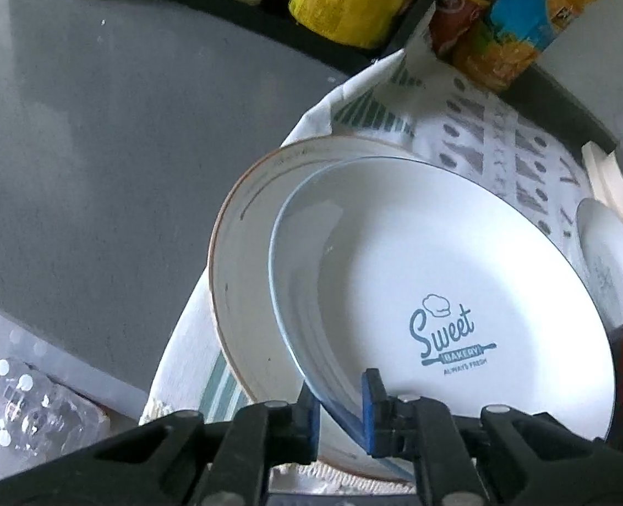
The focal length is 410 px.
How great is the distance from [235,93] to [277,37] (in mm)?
92

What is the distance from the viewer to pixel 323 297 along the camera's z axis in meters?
0.183

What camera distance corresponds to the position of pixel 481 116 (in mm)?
405

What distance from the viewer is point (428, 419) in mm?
89

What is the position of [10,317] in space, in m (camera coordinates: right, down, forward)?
(-0.157, 0.029, 0.169)

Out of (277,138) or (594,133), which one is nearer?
(277,138)

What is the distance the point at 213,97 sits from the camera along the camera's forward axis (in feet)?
0.929

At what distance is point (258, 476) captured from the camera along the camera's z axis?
0.211 feet

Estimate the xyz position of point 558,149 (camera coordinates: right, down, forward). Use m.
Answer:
(0.304, -0.135, 0.437)

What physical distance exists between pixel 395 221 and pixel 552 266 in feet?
0.325

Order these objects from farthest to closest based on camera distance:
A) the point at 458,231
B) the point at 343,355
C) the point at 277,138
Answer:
the point at 277,138 → the point at 458,231 → the point at 343,355

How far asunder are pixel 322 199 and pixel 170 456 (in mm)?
147

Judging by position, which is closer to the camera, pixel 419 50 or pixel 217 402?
pixel 217 402

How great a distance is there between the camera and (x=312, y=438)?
0.318 feet

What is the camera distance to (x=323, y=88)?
1.083 feet

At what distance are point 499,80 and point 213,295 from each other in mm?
429

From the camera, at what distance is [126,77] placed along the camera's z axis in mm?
265

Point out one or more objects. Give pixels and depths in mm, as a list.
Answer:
- brown-rimmed plate (244, 259): 181 mm
